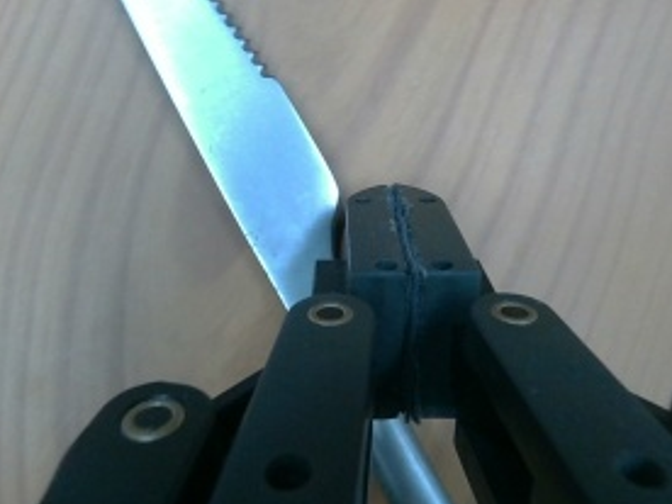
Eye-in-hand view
> What's the distance to the knife at (239,130) from the camera position?
0.108 m.
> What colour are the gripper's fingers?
The gripper's fingers are black.
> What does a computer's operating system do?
It manages the computer's hardware and lets other programs run on it.
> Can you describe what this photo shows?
A shiny metal knife with a partly serrated blade lies on a light wooden surface with visible grain. In front of it is a black robot gripper with jointed links, which hides part of the knife.
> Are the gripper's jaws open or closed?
They are closed.
